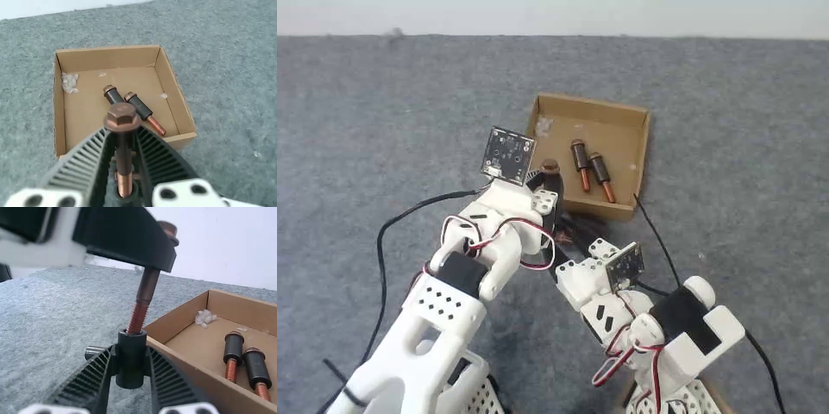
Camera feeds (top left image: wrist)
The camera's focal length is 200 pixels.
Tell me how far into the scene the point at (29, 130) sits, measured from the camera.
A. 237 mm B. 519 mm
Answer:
A. 237 mm
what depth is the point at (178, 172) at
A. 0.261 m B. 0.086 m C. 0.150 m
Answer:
B. 0.086 m
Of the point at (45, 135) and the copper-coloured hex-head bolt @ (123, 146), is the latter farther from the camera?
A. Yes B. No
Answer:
B. No
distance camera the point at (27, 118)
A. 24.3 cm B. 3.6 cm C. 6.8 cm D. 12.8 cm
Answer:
A. 24.3 cm
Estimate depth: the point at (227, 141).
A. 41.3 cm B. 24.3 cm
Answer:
B. 24.3 cm
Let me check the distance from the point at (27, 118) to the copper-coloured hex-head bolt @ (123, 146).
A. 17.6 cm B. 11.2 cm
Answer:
A. 17.6 cm
